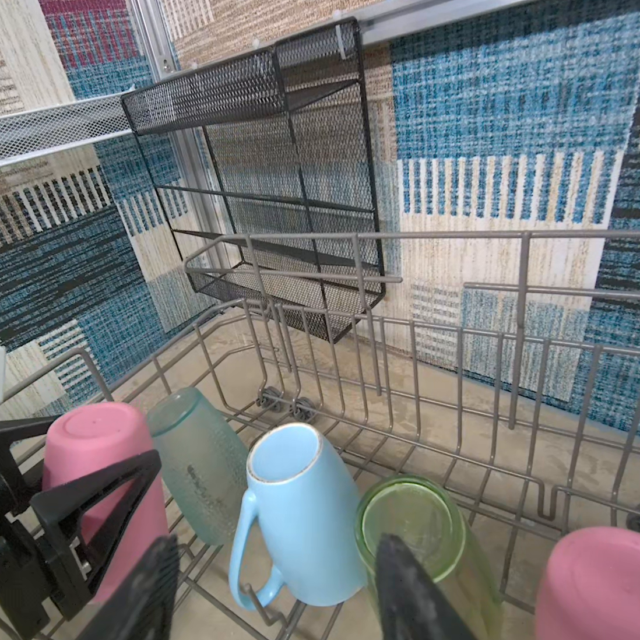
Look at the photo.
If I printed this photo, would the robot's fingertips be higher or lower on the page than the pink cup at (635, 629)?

In the photo, the robot's fingertips appear higher than the pink cup at (635, 629).

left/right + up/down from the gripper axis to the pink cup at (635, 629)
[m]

You'd move 0.147m to the right and 0.084m down.

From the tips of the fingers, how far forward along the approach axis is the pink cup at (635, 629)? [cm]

About 2.9cm along the axis.

